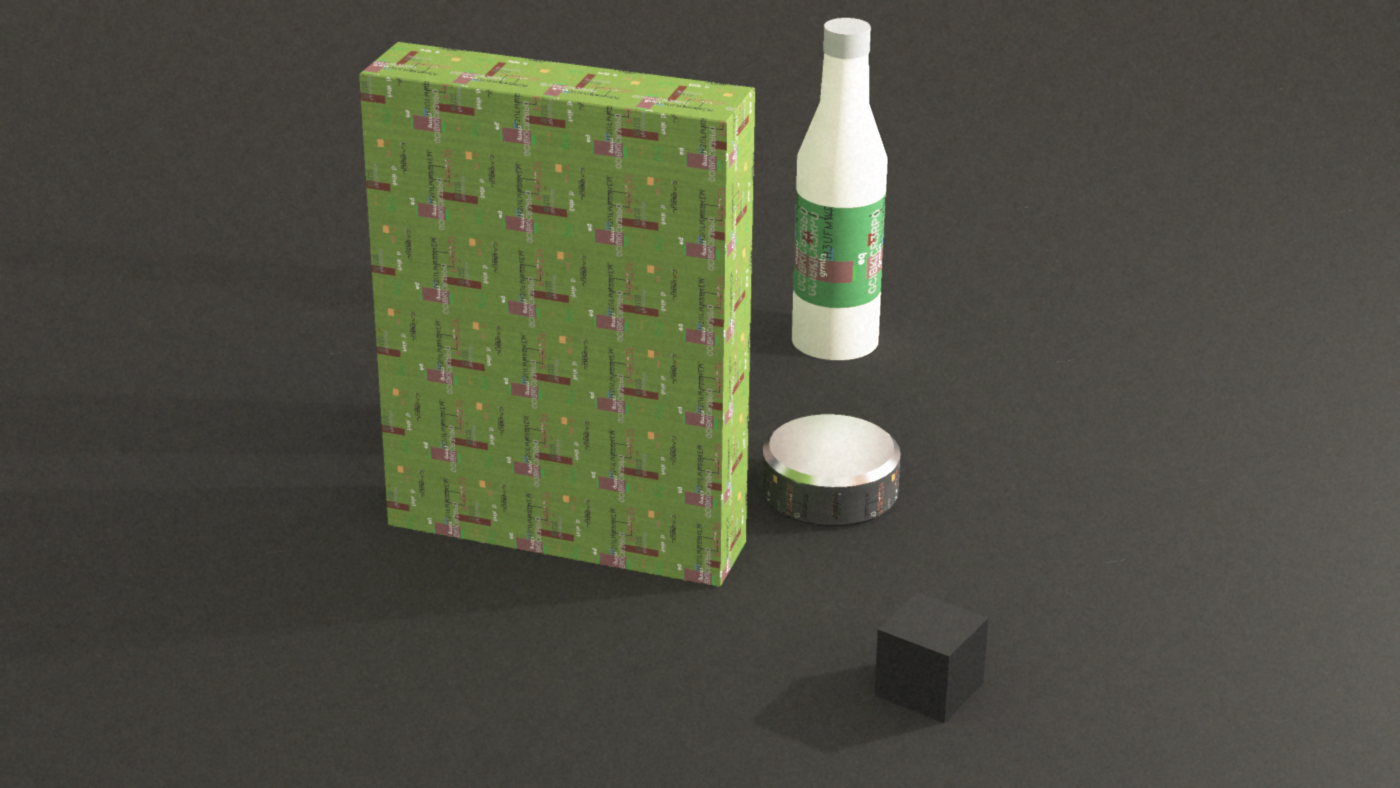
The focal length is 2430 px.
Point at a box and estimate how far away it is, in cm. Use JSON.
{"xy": [562, 306], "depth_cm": 136.7}
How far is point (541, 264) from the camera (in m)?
1.358
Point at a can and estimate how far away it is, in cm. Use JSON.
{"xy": [830, 470], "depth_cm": 147.4}
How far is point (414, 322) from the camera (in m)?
1.404
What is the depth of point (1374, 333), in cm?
171.1
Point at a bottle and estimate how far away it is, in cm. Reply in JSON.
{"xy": [840, 207], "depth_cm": 161.4}
